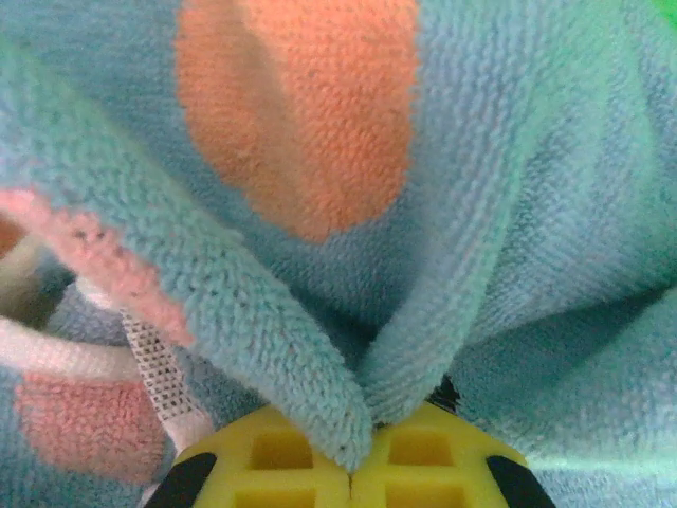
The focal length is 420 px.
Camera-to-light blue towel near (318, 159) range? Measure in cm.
About 7.9 centimetres.

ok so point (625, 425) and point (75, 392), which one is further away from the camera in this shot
Point (75, 392).

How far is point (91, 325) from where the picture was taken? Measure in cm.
About 9.3 centimetres.

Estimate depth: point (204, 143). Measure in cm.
About 8.4 centimetres.

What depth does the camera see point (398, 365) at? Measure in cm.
About 7.2 centimetres.

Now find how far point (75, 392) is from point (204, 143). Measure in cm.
About 6.3 centimetres.

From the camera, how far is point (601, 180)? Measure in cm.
About 7.7 centimetres.

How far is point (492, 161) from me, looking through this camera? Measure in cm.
About 6.8 centimetres.

